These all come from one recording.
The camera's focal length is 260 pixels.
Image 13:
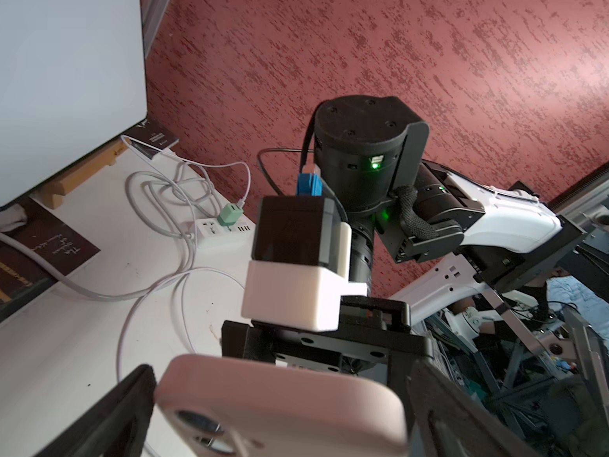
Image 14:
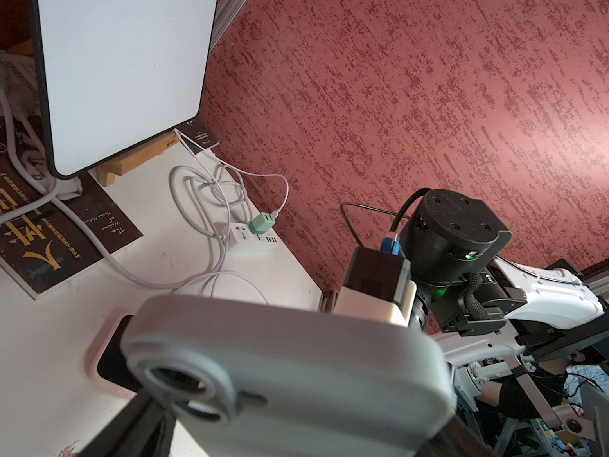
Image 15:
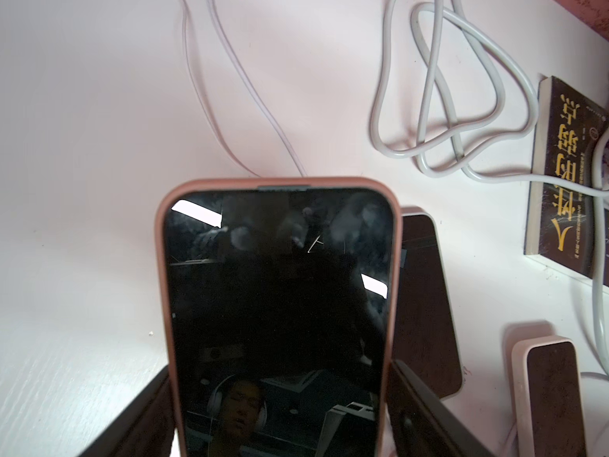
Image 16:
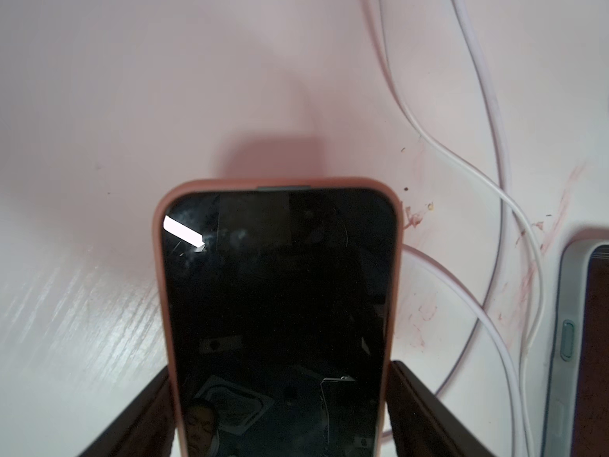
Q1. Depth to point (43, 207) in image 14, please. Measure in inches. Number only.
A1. 11.2

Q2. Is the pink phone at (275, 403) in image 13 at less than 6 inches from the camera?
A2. yes

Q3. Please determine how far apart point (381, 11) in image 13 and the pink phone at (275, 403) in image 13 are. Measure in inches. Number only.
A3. 27.8

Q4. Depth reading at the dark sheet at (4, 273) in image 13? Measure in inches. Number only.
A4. 10.7

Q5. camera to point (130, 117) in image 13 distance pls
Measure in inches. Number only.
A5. 20.3

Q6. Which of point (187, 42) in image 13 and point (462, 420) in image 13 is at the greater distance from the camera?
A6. point (187, 42) in image 13

